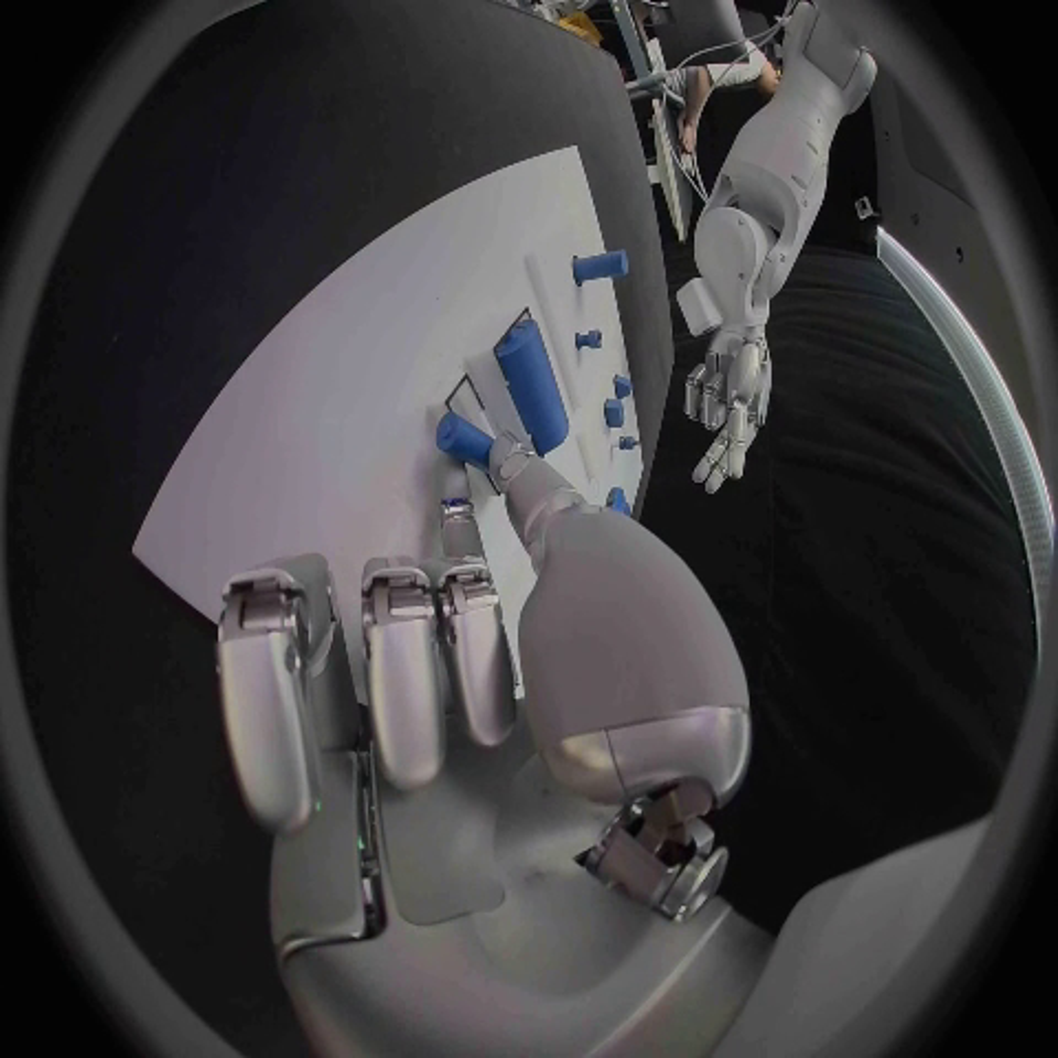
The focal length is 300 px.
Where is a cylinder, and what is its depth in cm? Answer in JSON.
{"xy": [523, 358], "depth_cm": 14.2}
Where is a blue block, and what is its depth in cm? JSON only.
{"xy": [605, 265], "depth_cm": 19.2}
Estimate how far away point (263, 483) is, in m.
0.081
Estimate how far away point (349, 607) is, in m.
0.114
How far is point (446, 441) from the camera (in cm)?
12.8
